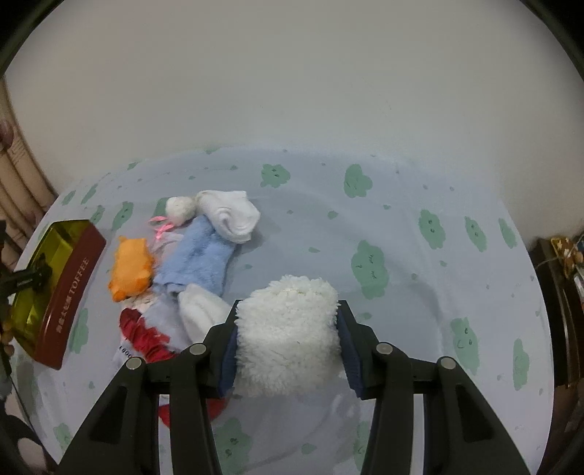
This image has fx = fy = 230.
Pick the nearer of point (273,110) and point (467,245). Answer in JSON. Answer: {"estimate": "point (467,245)"}
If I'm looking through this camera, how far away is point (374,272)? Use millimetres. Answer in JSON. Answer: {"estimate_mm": 227}
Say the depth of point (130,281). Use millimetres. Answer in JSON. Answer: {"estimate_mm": 170}
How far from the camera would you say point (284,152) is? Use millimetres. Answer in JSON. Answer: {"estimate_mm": 355}
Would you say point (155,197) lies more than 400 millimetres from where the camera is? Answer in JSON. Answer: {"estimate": false}
